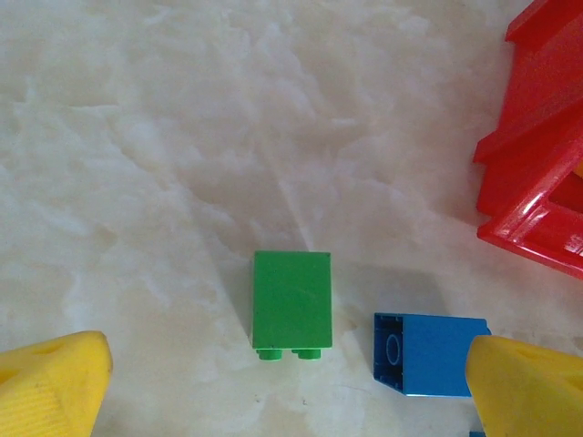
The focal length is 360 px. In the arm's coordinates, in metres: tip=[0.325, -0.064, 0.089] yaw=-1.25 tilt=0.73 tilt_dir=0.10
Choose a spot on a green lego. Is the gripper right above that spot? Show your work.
Green lego: pixel (292, 281)
Spot straight below the gripper: (264, 339)
Error right in the image ≈ 0.011 m
Error up in the image ≈ 0.023 m
Image right, in the arm's axes = (cos(yaw), sin(yaw)) = (cos(-1.25), sin(-1.25)) = (0.315, -0.949)
Image up, in the arm's axes = (-sin(yaw), cos(yaw)) = (0.949, 0.315)
Move = error right * image right + error up * image up = 0.011 * (0.315, -0.949) + 0.023 * (0.949, 0.315) = (0.025, -0.003) m
Target = tip + move = (0.325, -0.064) + (0.025, -0.003) = (0.350, -0.067) m
Distance to move = sqrt(0.025^2 + (-0.003)^2) = 0.025 m
Lined up (within 0.02 m)? 0.025 >= 0.02, so no
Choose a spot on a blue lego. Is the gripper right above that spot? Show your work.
Blue lego: pixel (420, 350)
Spot straight below the gripper: (264, 339)
Error right in the image ≈ 0.064 m
Error up in the image ≈ -0.004 m
Image right, in the arm's axes = (cos(yaw), sin(yaw)) = (cos(-1.25), sin(-1.25)) = (0.315, -0.949)
Image up, in the arm's axes = (-sin(yaw), cos(yaw)) = (0.949, 0.315)
Move = error right * image right + error up * image up = 0.064 * (0.315, -0.949) + (-0.004) * (0.949, 0.315) = (0.016, -0.062) m
Target = tip + move = (0.325, -0.064) + (0.016, -0.062) = (0.341, -0.126) m
Distance to move = sqrt(0.016^2 + (-0.062)^2) = 0.064 m
Lined up (within 0.02 m)? 0.064 >= 0.02, so no
